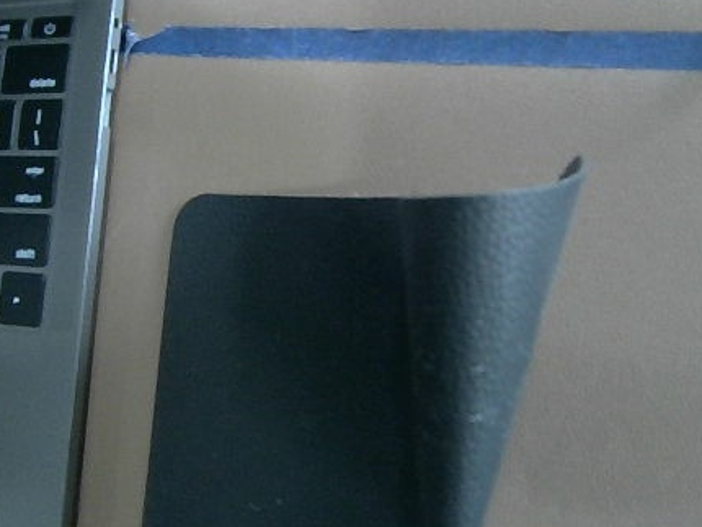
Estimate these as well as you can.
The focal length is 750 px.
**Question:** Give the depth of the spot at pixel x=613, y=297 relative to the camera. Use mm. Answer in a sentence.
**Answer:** The spot at pixel x=613, y=297 has a depth from the camera of 189 millimeters.

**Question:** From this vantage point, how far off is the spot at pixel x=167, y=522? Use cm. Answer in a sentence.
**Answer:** The spot at pixel x=167, y=522 appears at a camera distance of 22.4 centimeters.

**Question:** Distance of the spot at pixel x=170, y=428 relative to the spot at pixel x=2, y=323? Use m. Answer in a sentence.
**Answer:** The straight-line distance between the spot at pixel x=2, y=323 and the spot at pixel x=170, y=428 is 0.067 meters.

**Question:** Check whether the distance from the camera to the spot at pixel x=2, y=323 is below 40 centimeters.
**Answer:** Yes.

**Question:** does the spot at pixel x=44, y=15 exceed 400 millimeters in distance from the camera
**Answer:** No.

